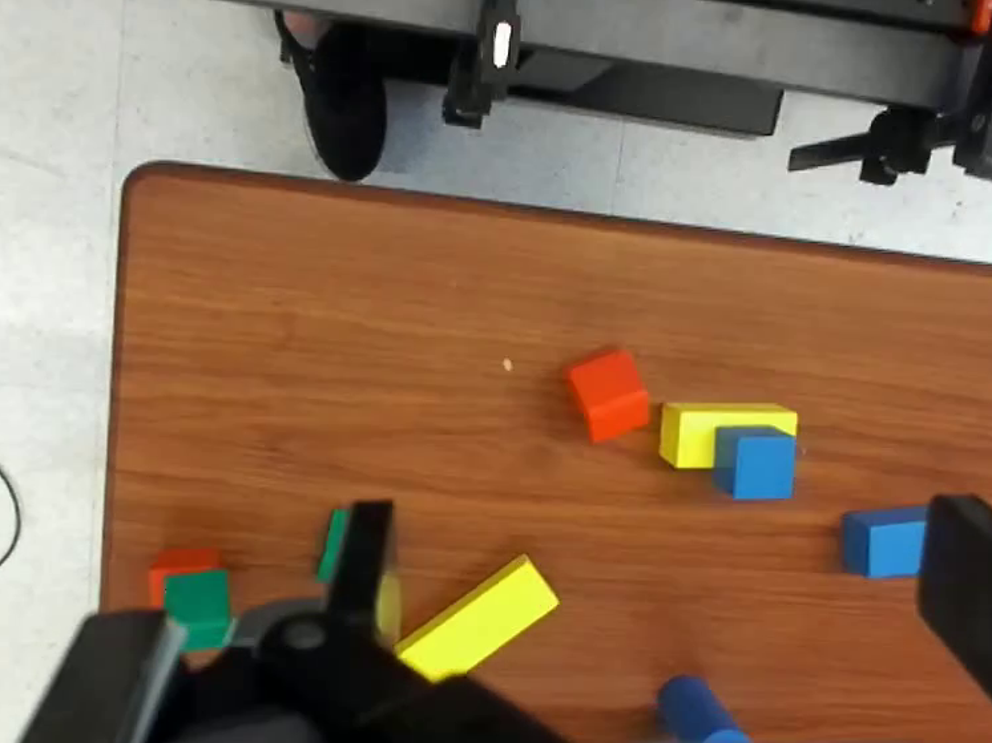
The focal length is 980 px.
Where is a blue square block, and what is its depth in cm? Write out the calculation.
Location: (879, 532)
Edges: (884, 511), (884, 577)
Size in pixels = 577 - 511 = 66 px
Actual size ~ 3.5 cm
Depth = focal length * actual size / size in pixels = 980 * 3.5 / 66 = 52.0 cm
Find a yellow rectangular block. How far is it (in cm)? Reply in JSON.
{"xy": [483, 621], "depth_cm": 50.7}
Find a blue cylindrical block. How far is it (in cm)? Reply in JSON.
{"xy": [696, 718], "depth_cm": 51.0}
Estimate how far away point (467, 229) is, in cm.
48.5
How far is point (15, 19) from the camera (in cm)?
111.8
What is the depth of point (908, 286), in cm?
51.8
